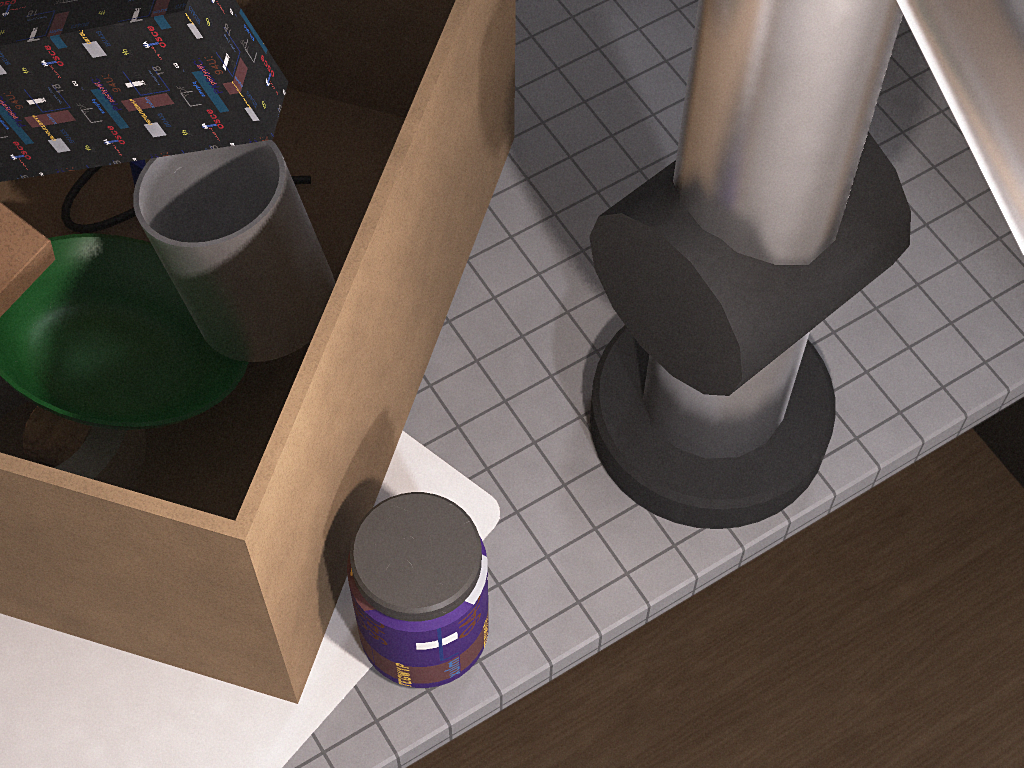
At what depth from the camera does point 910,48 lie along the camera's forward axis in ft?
3.807

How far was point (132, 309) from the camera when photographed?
100.6 cm

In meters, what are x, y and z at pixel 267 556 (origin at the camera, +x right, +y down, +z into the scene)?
(-0.112, 0.079, 0.788)

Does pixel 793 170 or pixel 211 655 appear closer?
pixel 793 170

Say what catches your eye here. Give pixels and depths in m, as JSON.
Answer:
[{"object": "mug", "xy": [246, 270], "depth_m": 0.900}, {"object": "jar", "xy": [419, 589], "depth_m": 0.849}]

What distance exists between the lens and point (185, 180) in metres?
0.942

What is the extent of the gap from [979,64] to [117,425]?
53.5 centimetres

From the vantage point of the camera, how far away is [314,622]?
0.921 m

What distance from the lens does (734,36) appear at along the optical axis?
0.676m

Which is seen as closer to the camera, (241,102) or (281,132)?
(241,102)

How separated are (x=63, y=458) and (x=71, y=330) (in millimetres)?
73

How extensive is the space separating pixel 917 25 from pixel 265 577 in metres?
0.403

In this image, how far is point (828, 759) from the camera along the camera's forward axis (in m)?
1.836

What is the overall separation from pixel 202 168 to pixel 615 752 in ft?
3.508

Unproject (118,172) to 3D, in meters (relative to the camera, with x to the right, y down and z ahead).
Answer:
(-0.252, -0.136, 1.103)

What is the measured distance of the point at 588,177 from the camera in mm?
1108

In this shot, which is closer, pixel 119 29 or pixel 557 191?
pixel 119 29

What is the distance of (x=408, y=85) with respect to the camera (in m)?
1.094
